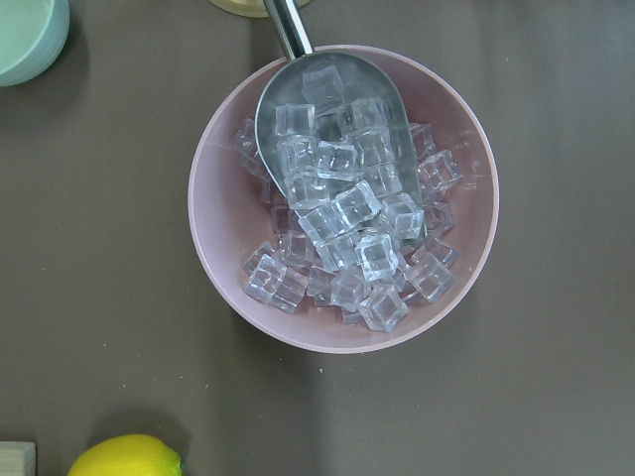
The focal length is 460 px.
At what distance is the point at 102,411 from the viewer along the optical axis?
1.300 feet

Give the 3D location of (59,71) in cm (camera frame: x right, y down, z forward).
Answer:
(-23.9, -15.1, 42.0)

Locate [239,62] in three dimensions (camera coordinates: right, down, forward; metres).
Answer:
(-0.070, -0.155, 0.408)

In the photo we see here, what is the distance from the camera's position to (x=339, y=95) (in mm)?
305

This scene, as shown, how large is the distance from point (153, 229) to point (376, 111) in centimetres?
22.3

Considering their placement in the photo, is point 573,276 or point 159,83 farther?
point 159,83

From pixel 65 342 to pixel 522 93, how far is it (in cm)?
44.8

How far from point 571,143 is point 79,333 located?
1.480 ft

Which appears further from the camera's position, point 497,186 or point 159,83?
point 159,83

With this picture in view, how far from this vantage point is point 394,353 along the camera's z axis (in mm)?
380

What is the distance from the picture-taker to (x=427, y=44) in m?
0.40

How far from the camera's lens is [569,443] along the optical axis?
0.36 meters

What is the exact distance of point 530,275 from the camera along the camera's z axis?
0.38m

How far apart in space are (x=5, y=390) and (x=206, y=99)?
314mm

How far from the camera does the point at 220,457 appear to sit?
0.39m

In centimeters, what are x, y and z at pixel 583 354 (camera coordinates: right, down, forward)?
(21.4, 9.5, 36.9)

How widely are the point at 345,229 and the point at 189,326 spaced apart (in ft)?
0.59

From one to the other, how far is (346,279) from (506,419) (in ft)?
0.62

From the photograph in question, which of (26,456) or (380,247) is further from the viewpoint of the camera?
(26,456)

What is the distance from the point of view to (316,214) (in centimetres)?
30.4

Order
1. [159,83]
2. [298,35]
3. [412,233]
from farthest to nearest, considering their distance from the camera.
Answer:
[159,83], [412,233], [298,35]

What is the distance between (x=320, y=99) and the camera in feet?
1.00

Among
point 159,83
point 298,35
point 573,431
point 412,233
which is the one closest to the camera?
point 298,35
